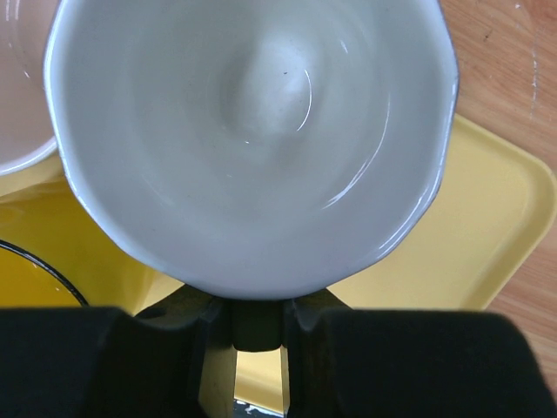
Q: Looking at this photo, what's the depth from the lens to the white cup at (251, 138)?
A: 12.3 cm.
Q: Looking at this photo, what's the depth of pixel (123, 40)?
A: 8.3 cm.
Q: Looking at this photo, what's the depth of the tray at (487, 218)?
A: 19.7 cm.
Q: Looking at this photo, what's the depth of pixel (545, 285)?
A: 21.8 cm.
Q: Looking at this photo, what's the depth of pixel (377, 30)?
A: 8.5 cm.
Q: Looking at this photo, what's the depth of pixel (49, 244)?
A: 11.9 cm.
